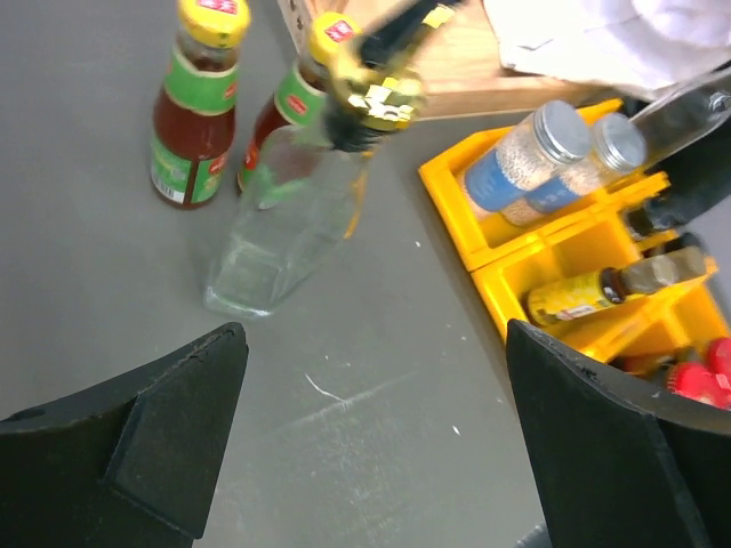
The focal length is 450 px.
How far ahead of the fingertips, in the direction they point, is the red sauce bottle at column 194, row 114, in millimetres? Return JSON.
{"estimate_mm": 162}
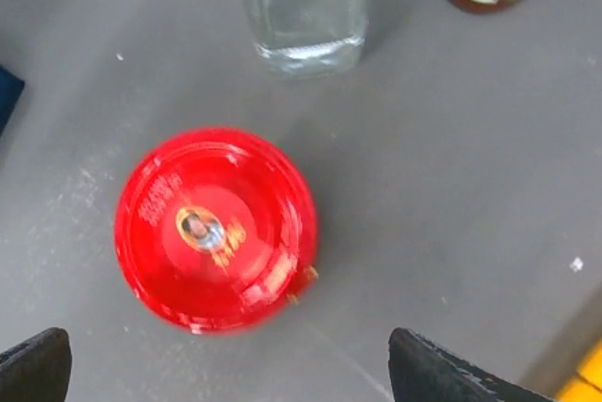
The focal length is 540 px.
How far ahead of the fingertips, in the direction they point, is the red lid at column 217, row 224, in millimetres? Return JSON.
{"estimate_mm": 38}
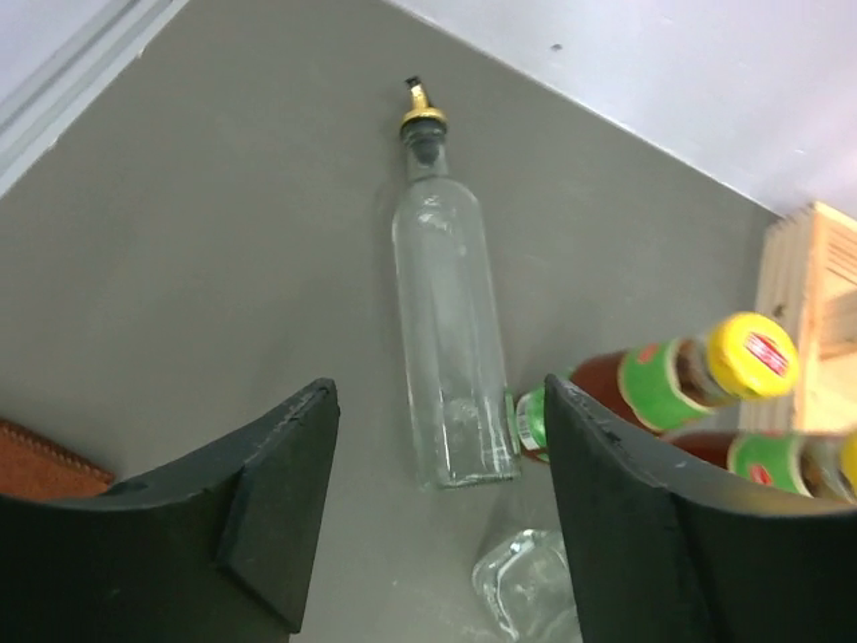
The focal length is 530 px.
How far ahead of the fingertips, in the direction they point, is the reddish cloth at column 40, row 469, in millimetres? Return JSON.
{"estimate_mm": 30}
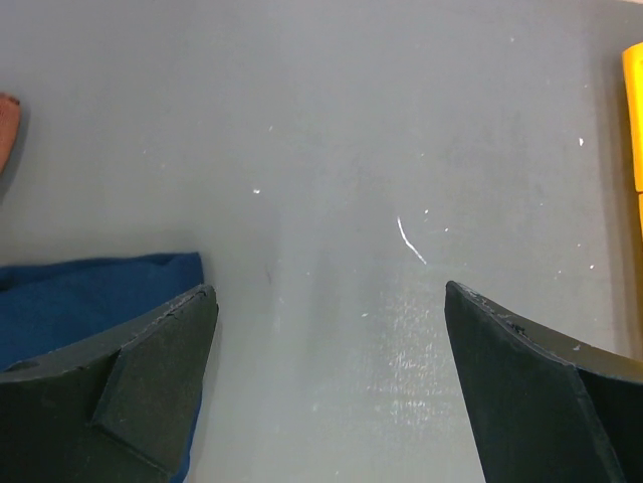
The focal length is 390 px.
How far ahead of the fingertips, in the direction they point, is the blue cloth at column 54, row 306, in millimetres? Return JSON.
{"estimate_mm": 36}
